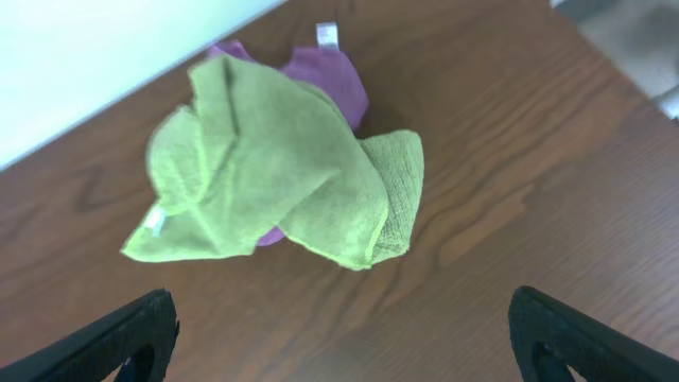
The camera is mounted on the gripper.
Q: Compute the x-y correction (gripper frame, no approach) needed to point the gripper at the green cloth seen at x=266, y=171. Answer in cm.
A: left: 5.5 centimeters, down: 2.7 centimeters
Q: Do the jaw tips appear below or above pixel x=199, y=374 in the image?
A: above
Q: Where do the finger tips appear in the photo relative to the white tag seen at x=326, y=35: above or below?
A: below
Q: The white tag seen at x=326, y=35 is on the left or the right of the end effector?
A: left
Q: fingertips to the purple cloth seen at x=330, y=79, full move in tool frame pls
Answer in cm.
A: left: 0.8 centimeters, up: 2.8 centimeters, forward: 29.2 centimeters
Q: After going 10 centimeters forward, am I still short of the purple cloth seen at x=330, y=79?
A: yes
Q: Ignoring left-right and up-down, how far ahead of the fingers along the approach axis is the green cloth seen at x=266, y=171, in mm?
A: 177 millimeters
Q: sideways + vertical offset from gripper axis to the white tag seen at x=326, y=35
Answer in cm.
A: left: 1.3 centimeters, up: 6.9 centimeters
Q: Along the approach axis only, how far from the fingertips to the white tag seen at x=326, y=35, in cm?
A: 32.1 centimeters
